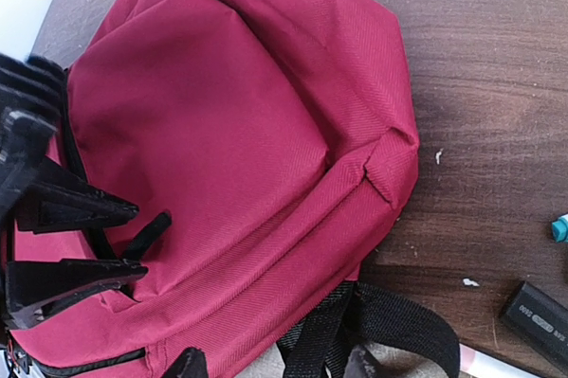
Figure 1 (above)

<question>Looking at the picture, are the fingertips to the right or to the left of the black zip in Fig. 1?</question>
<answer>Right.</answer>
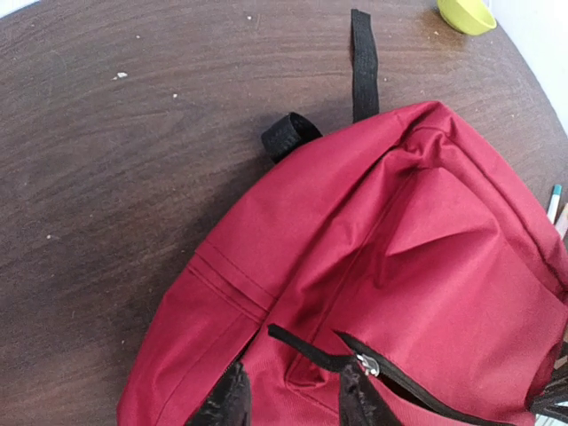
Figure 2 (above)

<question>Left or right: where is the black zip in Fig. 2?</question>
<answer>Right.</answer>
